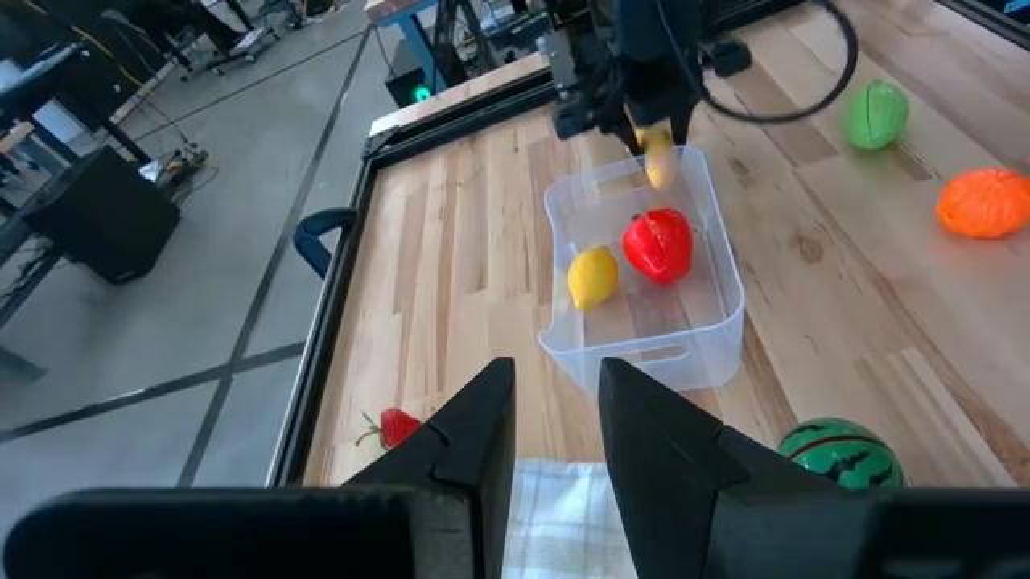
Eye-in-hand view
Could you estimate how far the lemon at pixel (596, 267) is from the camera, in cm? 47.0 cm
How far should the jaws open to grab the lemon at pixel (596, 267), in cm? 4.5 cm
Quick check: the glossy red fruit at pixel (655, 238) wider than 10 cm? no
